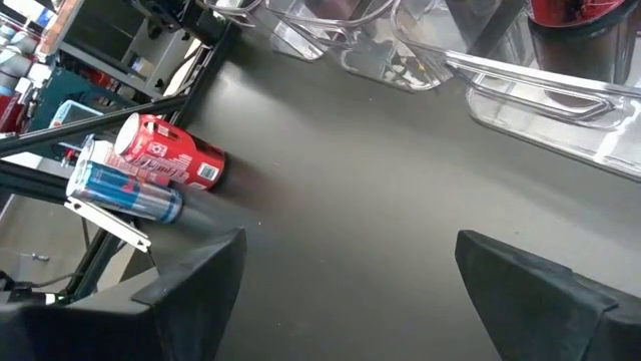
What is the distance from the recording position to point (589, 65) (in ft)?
0.698

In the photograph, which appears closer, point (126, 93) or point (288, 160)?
point (288, 160)

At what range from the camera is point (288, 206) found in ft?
1.154

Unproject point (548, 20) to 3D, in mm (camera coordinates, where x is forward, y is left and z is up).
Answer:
(221, -158, 112)

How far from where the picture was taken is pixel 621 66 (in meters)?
0.201

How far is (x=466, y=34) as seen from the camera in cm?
27.5

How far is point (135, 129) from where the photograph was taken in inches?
14.56

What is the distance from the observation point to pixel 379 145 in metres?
0.302

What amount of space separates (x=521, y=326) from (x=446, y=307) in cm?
15.6

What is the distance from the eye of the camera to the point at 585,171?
19.5 centimetres

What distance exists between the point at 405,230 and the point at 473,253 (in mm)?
164

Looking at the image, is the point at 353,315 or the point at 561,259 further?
the point at 353,315

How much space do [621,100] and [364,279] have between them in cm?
20.0

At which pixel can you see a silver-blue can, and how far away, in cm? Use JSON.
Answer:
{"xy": [126, 191], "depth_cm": 43.8}

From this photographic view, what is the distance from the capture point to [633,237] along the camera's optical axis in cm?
17.3

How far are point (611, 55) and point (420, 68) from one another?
134 millimetres

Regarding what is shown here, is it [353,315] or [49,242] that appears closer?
[353,315]

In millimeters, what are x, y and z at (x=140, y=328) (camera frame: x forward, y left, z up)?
(54, 30, -24)

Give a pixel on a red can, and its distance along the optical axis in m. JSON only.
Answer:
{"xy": [171, 151], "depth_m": 0.391}
